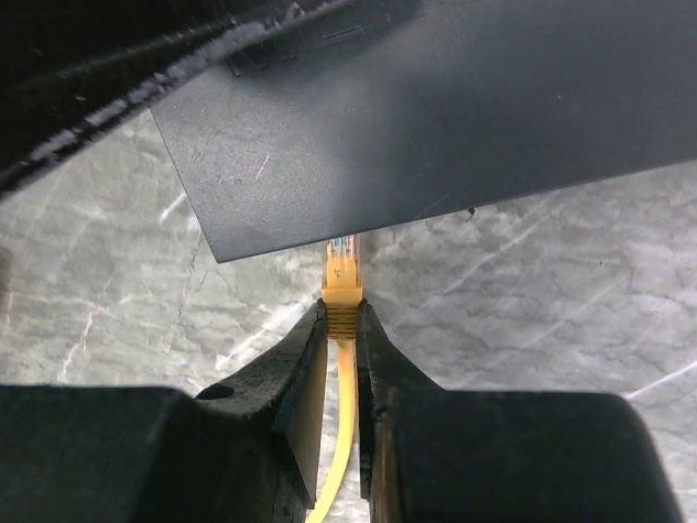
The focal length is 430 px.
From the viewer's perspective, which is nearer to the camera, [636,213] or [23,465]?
[23,465]

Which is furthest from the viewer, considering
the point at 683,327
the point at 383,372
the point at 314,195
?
the point at 683,327

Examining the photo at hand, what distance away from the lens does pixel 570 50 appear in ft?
0.29

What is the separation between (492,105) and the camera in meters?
0.09

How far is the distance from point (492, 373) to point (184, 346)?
11.9cm

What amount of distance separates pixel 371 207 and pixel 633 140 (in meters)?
0.06

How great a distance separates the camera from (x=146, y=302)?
0.547 ft

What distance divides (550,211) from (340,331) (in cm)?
7.4

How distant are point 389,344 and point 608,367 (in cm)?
9.3

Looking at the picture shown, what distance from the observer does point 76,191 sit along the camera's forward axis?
15.0cm

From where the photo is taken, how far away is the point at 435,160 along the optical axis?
0.10 m

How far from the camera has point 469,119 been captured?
9.6 centimetres

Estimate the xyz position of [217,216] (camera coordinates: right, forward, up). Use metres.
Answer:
(-0.035, 0.116, 0.012)

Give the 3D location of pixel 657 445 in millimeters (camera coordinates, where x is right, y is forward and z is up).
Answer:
(115, 157, -68)

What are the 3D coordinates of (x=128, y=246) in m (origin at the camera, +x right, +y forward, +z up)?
(-0.079, 0.157, 0.006)

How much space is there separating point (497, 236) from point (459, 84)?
0.180 feet

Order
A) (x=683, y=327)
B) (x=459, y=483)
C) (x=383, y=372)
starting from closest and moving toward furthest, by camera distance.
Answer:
(x=459, y=483), (x=383, y=372), (x=683, y=327)

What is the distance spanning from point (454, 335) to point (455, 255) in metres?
0.03

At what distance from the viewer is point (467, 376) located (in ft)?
0.52

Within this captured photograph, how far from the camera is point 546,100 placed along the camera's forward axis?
9.2 centimetres

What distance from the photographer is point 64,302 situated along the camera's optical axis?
0.17 meters

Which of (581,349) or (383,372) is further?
(581,349)
